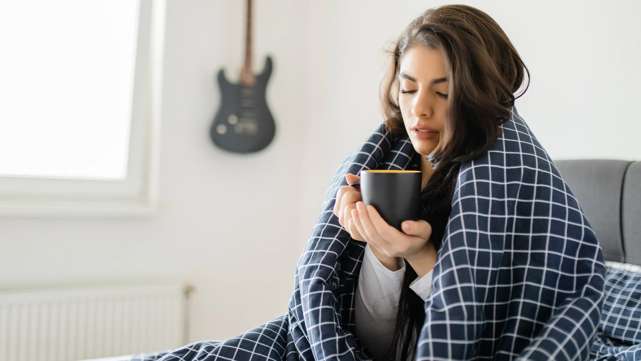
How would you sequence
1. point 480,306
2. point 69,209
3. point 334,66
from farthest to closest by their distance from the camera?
point 334,66 > point 69,209 > point 480,306

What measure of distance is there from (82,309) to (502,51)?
1.81m

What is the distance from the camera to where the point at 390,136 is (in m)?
1.02

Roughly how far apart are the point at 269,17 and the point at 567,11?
1.44 metres

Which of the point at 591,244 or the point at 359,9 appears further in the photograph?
the point at 359,9

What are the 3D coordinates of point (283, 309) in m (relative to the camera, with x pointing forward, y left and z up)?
(2.43, 0.19, -0.66)

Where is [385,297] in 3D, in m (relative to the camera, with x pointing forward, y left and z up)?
(0.84, -0.12, -0.21)

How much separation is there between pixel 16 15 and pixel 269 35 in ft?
3.44

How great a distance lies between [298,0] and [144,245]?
1426 mm

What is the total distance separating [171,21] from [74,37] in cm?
40

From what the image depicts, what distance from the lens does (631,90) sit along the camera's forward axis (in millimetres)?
1179

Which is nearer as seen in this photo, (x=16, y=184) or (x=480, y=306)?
(x=480, y=306)

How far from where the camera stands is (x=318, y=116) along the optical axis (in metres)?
2.34

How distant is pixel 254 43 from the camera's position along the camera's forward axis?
7.42 ft

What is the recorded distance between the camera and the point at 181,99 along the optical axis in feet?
6.99

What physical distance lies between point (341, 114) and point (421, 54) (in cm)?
136

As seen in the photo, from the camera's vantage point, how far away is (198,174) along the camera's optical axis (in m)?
2.18

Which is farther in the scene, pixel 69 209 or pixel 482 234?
pixel 69 209

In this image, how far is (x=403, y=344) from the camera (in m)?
0.84

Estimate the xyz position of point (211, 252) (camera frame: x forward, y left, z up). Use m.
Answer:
(2.22, 0.51, -0.34)

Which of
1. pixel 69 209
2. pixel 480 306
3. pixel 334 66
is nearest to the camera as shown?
pixel 480 306

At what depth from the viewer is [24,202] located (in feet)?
6.21

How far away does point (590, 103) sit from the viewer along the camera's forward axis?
4.16 ft
